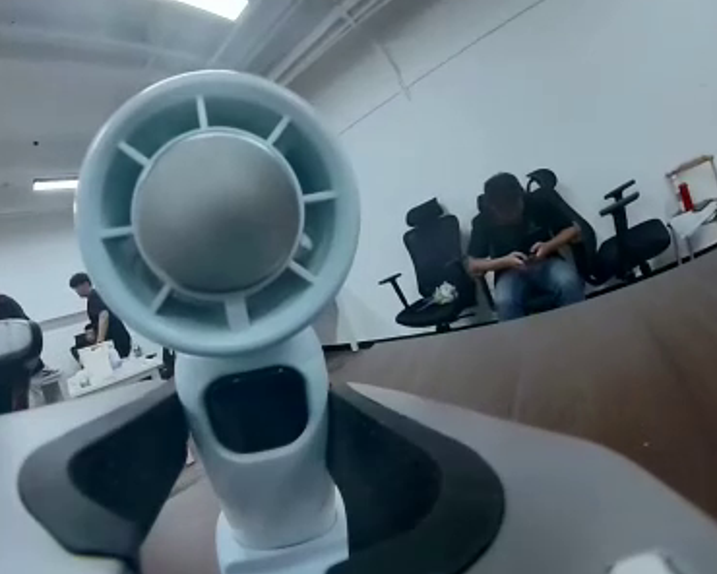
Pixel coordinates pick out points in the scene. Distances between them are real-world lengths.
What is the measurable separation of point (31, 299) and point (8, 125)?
245.2 cm

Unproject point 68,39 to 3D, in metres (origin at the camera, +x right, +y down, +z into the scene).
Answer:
(-2.268, -2.083, 1.092)

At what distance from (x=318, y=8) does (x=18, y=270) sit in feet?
16.72

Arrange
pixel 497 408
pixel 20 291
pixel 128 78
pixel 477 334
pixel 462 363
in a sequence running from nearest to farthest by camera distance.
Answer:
1. pixel 497 408
2. pixel 462 363
3. pixel 477 334
4. pixel 128 78
5. pixel 20 291

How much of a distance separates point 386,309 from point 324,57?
2.63 meters

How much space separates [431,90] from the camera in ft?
7.25

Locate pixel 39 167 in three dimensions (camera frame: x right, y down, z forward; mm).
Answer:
(-3884, -1416, 2017)

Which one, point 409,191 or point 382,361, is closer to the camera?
point 382,361

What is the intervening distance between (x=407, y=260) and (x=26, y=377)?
107.35 inches

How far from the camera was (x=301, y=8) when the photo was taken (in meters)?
2.15

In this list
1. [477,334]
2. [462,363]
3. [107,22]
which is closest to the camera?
[462,363]

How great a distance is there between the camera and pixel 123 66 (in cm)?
160.3

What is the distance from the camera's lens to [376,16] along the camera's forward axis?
213.3cm

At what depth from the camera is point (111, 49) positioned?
1478mm

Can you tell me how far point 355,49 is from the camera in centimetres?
233.0

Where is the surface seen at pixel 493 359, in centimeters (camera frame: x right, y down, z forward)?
(24.9, 13.4, 55.6)

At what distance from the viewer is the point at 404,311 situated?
2.39 meters

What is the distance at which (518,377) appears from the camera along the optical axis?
470mm

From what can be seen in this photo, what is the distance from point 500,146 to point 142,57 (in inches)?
131.17

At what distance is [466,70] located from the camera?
2.04 m

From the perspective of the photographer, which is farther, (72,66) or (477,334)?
(72,66)

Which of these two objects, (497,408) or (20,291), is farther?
(20,291)

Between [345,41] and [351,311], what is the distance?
9.036 ft
